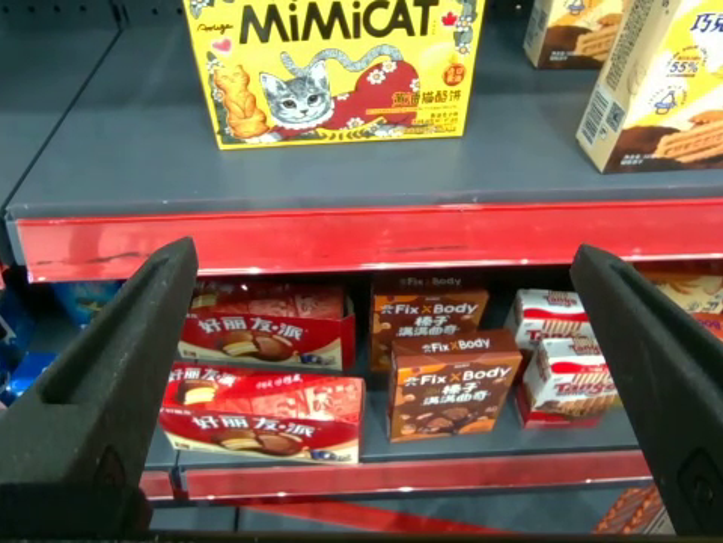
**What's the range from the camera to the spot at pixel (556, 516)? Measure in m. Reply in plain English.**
I'd say 0.790 m.

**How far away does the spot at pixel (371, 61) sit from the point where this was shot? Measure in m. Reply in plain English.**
Approximately 0.323 m.

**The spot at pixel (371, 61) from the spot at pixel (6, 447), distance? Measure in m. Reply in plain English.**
It comes to 0.309 m.

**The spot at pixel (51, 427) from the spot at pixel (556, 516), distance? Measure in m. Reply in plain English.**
Around 0.886 m, point to point.

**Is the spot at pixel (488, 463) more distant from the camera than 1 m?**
no

